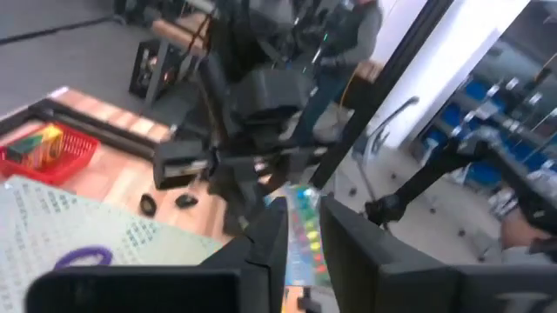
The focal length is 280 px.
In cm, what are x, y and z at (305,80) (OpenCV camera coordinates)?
(2.2, -6.8, 24.4)

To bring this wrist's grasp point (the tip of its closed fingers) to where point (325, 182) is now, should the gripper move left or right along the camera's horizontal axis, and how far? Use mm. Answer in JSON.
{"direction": "right", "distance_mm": 116}

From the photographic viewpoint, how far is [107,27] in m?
3.47

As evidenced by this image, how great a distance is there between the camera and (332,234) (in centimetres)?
8.7

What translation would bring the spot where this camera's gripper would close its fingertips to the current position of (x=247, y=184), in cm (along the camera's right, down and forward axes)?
(-3.8, 0.3, 13.2)

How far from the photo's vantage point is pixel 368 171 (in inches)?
141.39

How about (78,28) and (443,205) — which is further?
(443,205)

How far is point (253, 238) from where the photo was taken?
7.1 cm

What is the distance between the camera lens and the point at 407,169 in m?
4.32

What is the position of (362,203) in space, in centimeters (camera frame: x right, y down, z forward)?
(83.8, 44.6, 287.3)

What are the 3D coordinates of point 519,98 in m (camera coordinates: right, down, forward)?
(3.598, -0.914, 4.195)

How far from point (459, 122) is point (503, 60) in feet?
3.31

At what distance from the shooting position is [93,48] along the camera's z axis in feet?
9.44

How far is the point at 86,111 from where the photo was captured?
779 millimetres

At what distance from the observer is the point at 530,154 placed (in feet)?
14.43

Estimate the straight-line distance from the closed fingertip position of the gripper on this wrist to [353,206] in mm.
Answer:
2755

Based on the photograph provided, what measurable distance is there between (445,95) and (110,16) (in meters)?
4.86

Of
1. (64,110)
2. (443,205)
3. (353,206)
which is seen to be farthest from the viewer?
(443,205)

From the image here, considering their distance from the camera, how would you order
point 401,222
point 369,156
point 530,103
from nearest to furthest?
point 369,156
point 401,222
point 530,103

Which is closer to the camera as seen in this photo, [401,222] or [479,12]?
[401,222]

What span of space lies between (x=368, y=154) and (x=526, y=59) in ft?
11.20

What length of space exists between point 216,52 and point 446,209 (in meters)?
4.25

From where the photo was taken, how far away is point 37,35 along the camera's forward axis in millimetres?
2598

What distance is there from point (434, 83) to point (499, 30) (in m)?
0.96

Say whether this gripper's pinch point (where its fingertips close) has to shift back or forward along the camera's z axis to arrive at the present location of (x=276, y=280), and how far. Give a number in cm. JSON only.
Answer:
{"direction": "back", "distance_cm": 4.2}

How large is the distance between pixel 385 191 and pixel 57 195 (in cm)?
335.5
